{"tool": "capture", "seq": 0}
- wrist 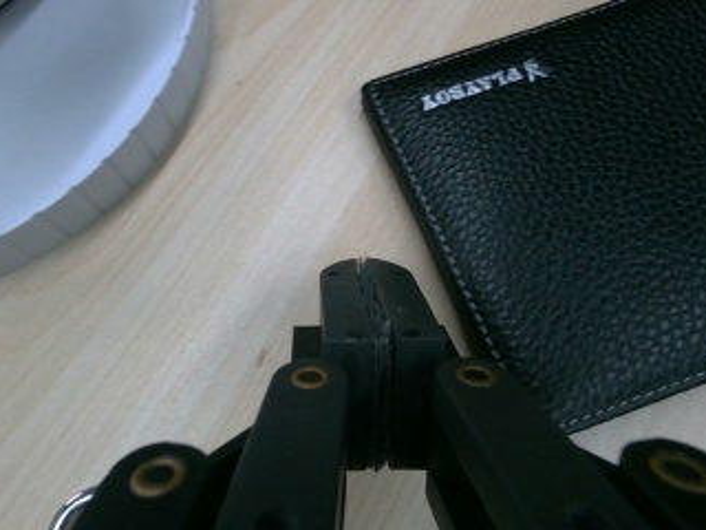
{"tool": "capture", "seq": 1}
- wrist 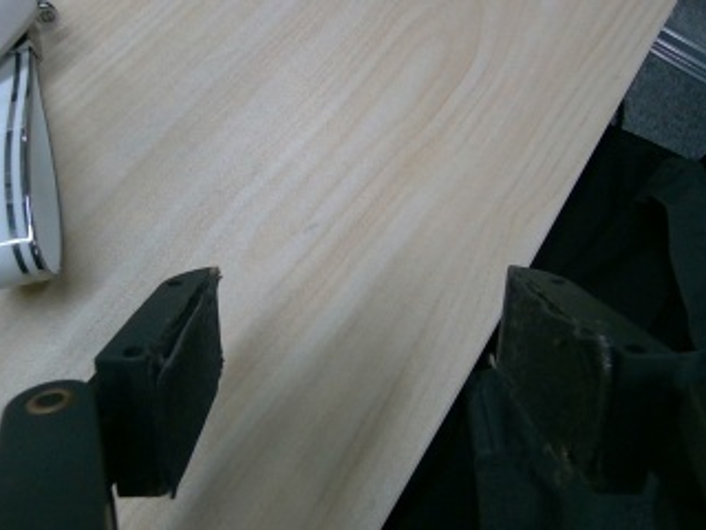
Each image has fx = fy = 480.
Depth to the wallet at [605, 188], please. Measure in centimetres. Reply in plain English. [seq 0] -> The wallet at [605, 188] sits about 11.8cm away.
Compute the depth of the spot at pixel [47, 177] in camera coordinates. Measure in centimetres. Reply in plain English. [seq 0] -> 11.3cm from the camera.
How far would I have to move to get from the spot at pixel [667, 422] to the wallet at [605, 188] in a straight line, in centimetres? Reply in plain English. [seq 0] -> They're about 5.8cm apart.
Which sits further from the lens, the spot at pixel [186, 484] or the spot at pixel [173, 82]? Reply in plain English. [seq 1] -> the spot at pixel [173, 82]
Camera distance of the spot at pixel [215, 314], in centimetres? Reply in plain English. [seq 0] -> 11.9cm from the camera.
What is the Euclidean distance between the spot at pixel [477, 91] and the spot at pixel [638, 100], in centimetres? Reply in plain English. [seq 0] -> Close to 4.1cm.
